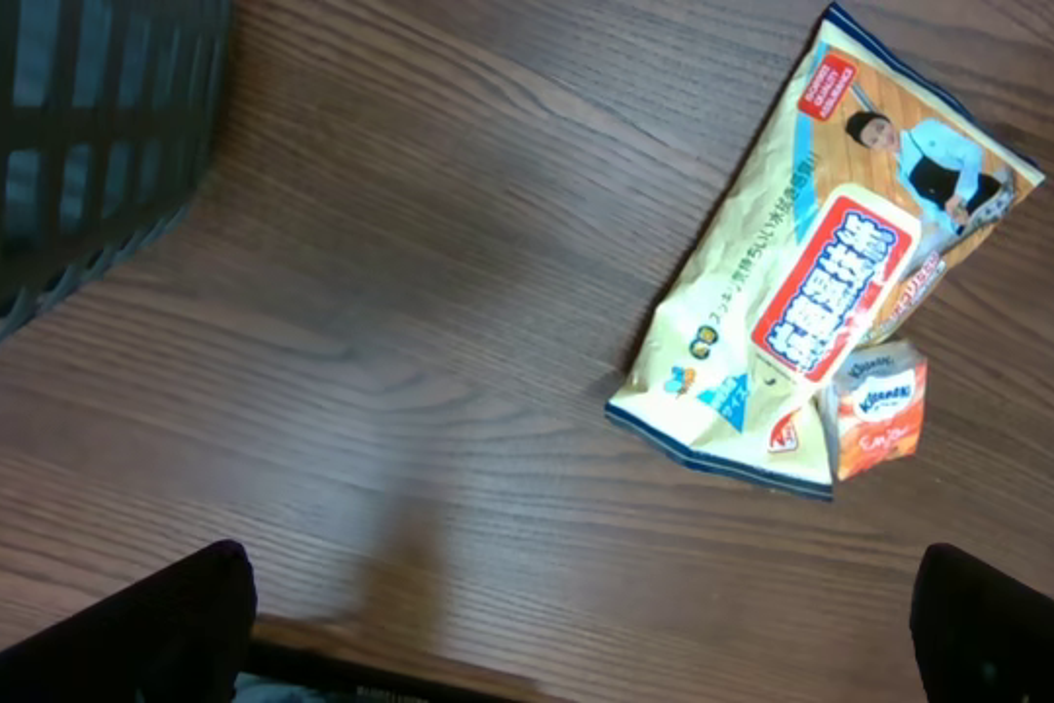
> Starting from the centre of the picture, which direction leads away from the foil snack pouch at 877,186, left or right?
Left.
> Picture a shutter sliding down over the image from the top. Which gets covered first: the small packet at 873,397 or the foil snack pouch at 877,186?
The foil snack pouch.
